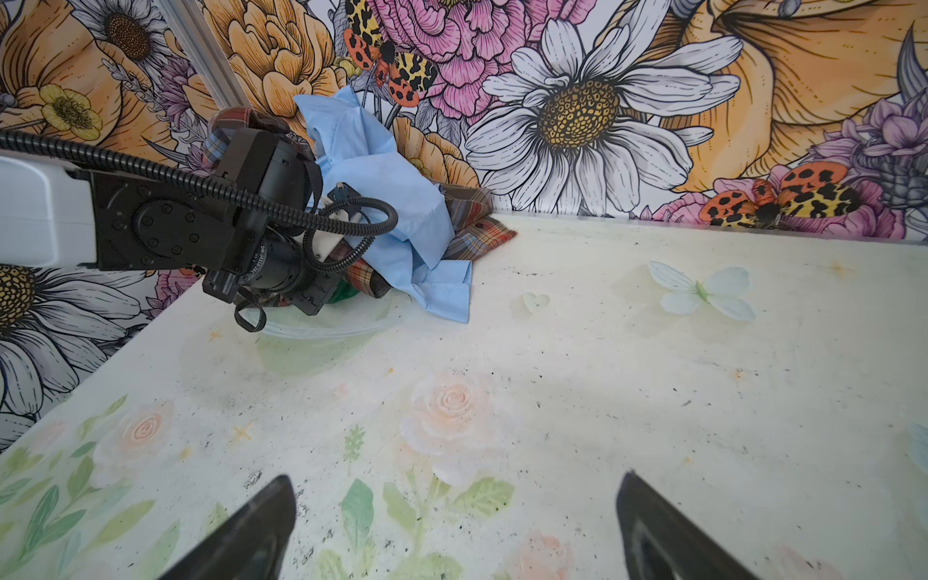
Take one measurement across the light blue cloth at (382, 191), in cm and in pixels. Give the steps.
Actual size ~ 37.6 cm
Edge pixels: (326, 97), (459, 321)
Size in the image = sqrt((459 - 326)**2 + (321 - 97)**2) = 261 px
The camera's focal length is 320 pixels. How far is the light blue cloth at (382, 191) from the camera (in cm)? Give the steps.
Depth = focal length * actual size / size in the image = 320 * 37.6 / 261 = 46.1 cm
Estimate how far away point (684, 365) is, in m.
0.326
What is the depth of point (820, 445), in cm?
26.5
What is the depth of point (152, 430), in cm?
39.4
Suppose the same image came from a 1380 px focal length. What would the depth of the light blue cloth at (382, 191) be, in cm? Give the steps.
Depth = focal length * actual size / size in the image = 1380 * 37.6 / 261 = 198.8 cm
